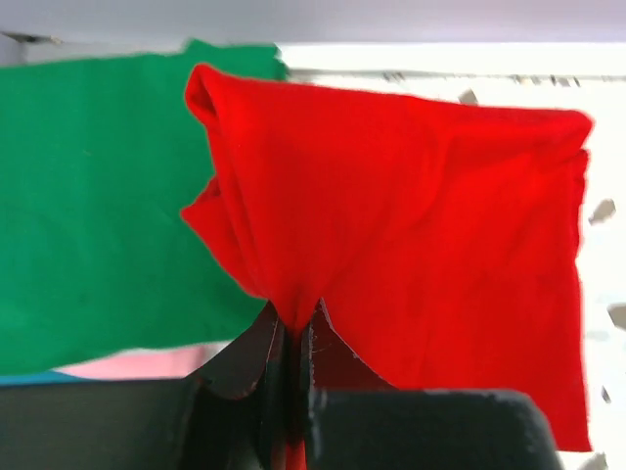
Looking through the camera, the red t-shirt seen at (430, 226) is about 21.5cm away.
As the crow flies, the red t-shirt seen at (430, 226) to the spot at pixel (55, 70) is 26.7cm.
The spot at pixel (314, 313) is at a depth of 11.6cm.
